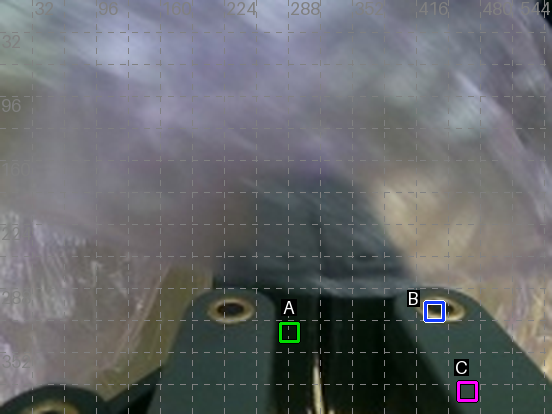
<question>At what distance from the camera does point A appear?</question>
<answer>About 0.079 meters</answer>
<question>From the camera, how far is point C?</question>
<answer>About 0.057 meters</answer>
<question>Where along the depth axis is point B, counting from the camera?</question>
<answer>About 0.073 meters</answer>
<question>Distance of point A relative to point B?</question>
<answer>About 0.020 meters</answer>
